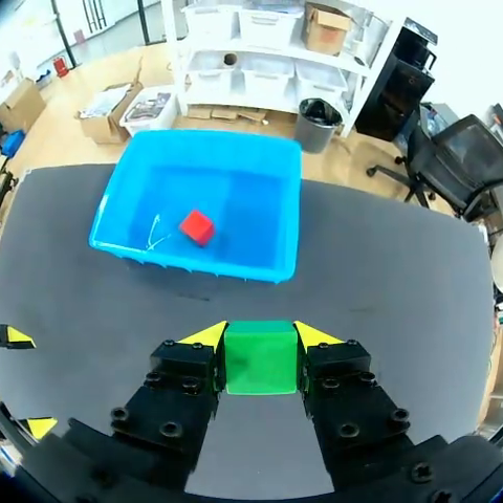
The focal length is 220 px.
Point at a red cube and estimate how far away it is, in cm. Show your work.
Position in the image: (196, 226)
Edges: (190, 238), (207, 216)
Apparent size = sqrt((207 - 190)^2 + (238 - 216)^2) = 28 px
Physical size: about 3.1 cm
Depth = focal length * physical size / apparent size = 220 * 3.1 / 28 = 24.4 cm
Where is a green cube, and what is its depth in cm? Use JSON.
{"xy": [260, 365], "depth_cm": 9.2}
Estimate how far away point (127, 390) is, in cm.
19.5
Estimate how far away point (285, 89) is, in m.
1.110
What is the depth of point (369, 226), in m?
0.304
